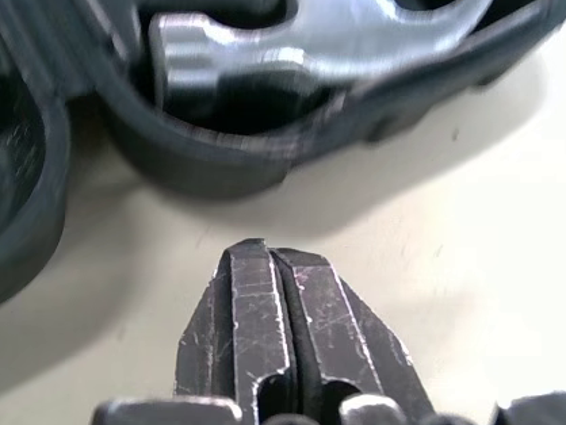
Measure how much further back point (416, 242) is relative to point (152, 348).
[a] 0.032 meters
[b] 0.017 meters
=> [a]
How far away does point (90, 232) sit from the point where this was shot?
[a] 0.036 meters
[b] 0.119 meters
[c] 0.066 meters
[d] 0.020 meters
=> [b]
Work out how far point (255, 270) is from the camera's viewpoint.
[a] 0.082 meters
[b] 0.055 meters
=> [a]
At what distance from the camera does point (98, 321) appear?
[a] 0.179 meters
[b] 0.109 meters
=> [b]
Could you check if point (145, 58) is closer to the camera than 0.069 meters?
[a] Yes
[b] No
=> [b]
Need depth of point (536, 293) from the camera.
[a] 0.094 meters
[b] 0.144 meters
[c] 0.061 meters
=> [b]
